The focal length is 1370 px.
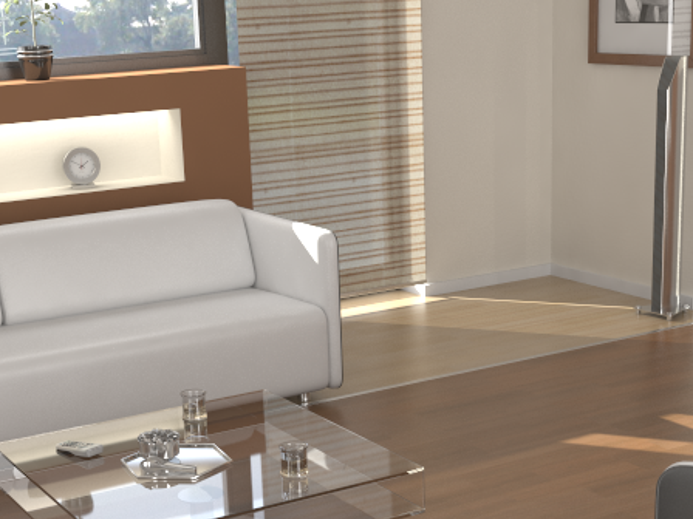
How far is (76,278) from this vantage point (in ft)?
17.0

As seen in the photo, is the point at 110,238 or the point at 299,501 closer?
the point at 299,501

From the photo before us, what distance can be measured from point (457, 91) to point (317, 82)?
0.80 metres

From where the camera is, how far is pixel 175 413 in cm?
415

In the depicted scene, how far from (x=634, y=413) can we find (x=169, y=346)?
1691 mm

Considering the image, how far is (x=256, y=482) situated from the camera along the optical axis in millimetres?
3541

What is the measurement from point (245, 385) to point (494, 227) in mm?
2483

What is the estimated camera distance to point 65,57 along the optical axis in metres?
6.01

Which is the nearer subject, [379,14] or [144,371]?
[144,371]

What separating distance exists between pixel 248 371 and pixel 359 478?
1.47m

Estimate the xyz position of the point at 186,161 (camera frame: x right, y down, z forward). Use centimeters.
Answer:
(-70, -43, 602)

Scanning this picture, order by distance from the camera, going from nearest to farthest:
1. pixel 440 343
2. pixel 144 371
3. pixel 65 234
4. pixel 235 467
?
pixel 235 467 < pixel 144 371 < pixel 65 234 < pixel 440 343

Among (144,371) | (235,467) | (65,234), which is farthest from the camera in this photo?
(65,234)

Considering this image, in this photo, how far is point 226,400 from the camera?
4.26 m

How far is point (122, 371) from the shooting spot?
470 cm

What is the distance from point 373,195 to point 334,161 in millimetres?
278

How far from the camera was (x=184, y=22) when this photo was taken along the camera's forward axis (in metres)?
6.30

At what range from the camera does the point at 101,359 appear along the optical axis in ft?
15.3

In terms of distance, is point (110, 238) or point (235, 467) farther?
point (110, 238)

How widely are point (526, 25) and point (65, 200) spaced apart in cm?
258

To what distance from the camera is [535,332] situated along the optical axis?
6.13m

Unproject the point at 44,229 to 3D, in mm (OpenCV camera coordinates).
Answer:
(-1147, -113, 5194)

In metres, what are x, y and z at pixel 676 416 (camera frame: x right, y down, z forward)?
(1.18, 0.56, 4.91)
